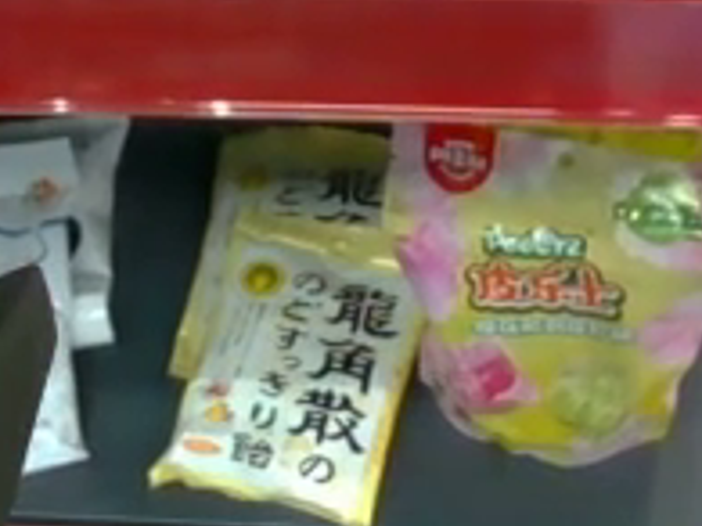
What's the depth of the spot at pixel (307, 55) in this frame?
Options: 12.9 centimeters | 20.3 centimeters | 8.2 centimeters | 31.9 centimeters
31.9 centimeters
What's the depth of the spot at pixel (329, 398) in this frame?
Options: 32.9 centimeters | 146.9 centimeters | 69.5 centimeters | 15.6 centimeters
69.5 centimeters
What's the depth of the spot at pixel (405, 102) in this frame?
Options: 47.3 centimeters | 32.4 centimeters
32.4 centimeters
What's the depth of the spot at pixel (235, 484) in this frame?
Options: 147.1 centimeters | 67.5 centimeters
67.5 centimeters
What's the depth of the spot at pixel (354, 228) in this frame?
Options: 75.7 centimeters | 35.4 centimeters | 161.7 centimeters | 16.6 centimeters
75.7 centimeters
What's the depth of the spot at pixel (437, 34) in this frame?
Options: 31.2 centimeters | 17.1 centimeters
31.2 centimeters
